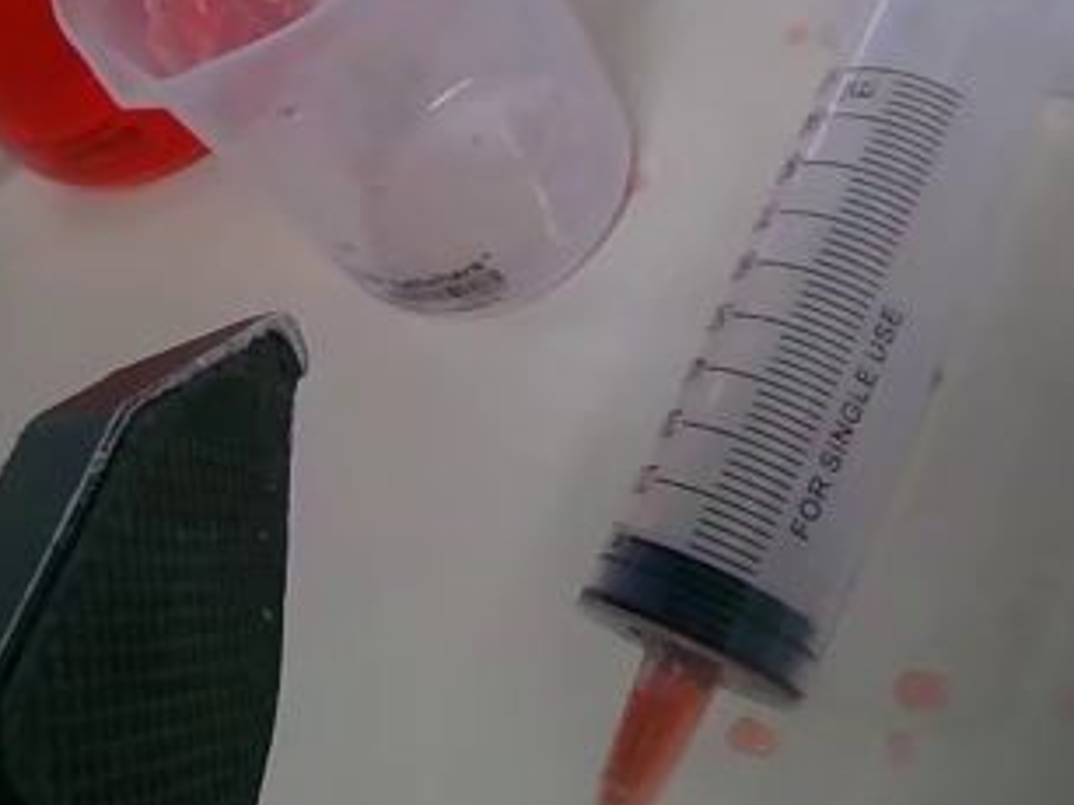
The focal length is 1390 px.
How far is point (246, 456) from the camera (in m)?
0.091
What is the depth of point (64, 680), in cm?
6.5
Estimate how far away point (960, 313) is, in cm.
21.6
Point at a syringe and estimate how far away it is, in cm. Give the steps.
Position in the image: (760, 502)
Edges: (722, 304), (926, 405)
Apparent size = √((926 - 722)² + (405 - 304)²) = 228 px
Physical size ≈ 3.3 cm
Depth = focal length · physical size / apparent size = 1390 · 3.3 / 228 = 20.1 cm
